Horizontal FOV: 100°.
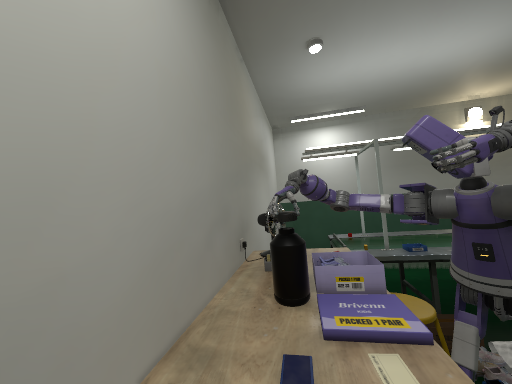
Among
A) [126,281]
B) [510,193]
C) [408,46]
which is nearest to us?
[126,281]

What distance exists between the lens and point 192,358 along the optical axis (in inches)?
23.36

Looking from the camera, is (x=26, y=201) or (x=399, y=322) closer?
(x=26, y=201)

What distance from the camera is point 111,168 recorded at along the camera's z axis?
50.5 cm

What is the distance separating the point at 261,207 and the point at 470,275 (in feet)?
5.689

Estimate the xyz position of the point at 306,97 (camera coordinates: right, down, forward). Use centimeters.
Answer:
(72.0, -134.8, 304.7)

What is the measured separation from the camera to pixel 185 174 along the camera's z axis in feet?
2.738

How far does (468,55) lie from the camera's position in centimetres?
236.2

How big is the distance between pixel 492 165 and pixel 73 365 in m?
5.378

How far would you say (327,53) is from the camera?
6.993 ft

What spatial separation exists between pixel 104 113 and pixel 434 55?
125.57 inches

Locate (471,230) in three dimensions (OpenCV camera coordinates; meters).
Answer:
(0.796, 0.142, 0.789)

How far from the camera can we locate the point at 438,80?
2.872 meters

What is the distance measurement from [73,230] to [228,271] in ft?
2.938

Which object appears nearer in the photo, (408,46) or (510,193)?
(510,193)

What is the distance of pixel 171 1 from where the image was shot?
848mm

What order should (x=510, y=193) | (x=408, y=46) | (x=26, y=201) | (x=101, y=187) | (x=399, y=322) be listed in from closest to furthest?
(x=26, y=201)
(x=101, y=187)
(x=399, y=322)
(x=510, y=193)
(x=408, y=46)

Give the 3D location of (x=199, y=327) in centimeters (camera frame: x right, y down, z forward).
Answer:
(-19.6, 46.9, 74.0)

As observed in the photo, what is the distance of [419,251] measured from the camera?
1.817 meters

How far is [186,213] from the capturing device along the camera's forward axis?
816mm

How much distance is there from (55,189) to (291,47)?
221.9cm

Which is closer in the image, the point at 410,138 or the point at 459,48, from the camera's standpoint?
the point at 410,138

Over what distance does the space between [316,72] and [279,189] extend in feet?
7.413
